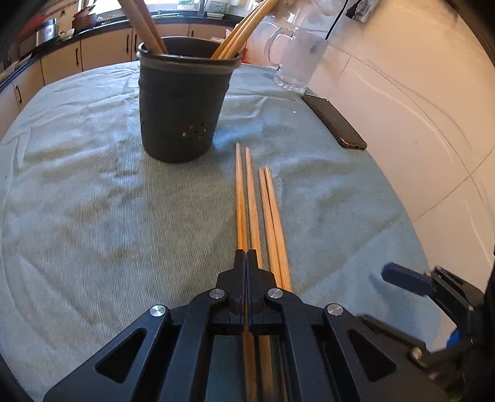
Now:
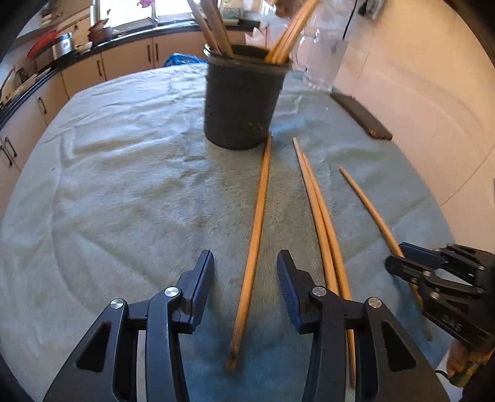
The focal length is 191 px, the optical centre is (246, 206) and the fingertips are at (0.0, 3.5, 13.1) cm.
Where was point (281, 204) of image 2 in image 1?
[212, 233]
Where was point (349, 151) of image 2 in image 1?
[311, 163]
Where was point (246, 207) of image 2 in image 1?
[170, 235]
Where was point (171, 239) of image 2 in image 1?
[93, 269]
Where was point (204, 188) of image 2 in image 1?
[129, 211]
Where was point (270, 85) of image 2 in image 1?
[213, 87]
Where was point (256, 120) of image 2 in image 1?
[193, 128]
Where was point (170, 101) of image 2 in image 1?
[120, 101]
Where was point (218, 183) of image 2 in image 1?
[145, 205]
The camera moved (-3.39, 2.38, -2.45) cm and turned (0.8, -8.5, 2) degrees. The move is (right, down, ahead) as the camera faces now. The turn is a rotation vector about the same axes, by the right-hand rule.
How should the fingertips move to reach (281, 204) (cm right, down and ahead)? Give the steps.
Same point in image 1: (212, 233)
Lens distortion: small
Without the rotation = (212, 233) rotated by (-0.8, 8.5, -2) degrees = (242, 236)
Parallax in x = 242 - 281 = -39 px
Pixels from centre = 242 - 246 = -4 px
Depth = (focal length * move right - pixels from centre * move ahead) / parallax = (191 * (-3.39) - (-4) * (-2.45)) / (-39) = (-647.49 - 9.8) / (-39) = -657.29 / (-39) = 16.9 cm
Right of the camera = (x - centre x) * depth / focal length = (281 - 246) * 16.9 / 191 = 3.1 cm
Down from the camera = (y - centre y) * depth / focal length = (204 - 206) * 16.9 / 191 = -0.2 cm
Offset = (right, down, depth) - fingertips = (3.1, -0.2, 16.9) - (0.0, 3.5, 13.1) = (3.1, -3.7, 3.8) cm
Between the fingers? no
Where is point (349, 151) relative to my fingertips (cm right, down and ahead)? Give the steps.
Same point in image 1: (311, 163)
Lens distortion: too large to triangulate
Estimated depth ≈ 23.5 cm
Right of the camera ≈ 14.7 cm
Down from the camera ≈ -7.7 cm
Offset = (right, down, depth) - fingertips = (14.7, -7.7, 23.5) - (0.0, 3.5, 13.1) = (14.7, -11.2, 10.4) cm
Between the fingers? no
